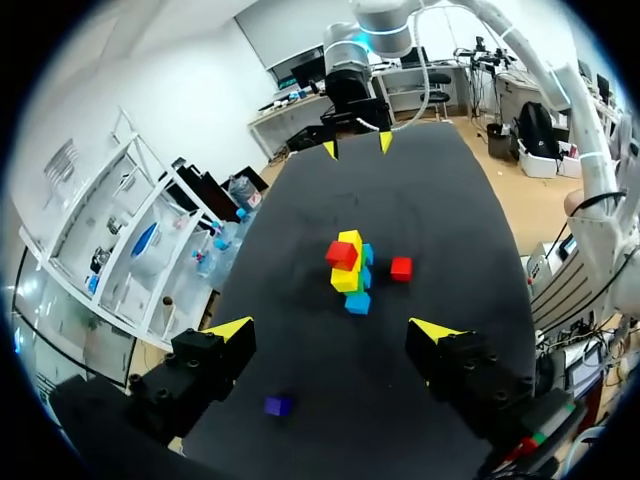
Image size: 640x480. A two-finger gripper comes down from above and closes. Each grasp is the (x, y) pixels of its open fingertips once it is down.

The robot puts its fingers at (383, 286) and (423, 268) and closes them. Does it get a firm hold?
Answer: No

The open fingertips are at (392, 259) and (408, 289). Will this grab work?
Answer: Yes

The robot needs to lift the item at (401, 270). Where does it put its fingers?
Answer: [[387, 272], [417, 272]]

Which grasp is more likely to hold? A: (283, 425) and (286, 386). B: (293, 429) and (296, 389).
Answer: A

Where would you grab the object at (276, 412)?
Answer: [[268, 417], [289, 389]]

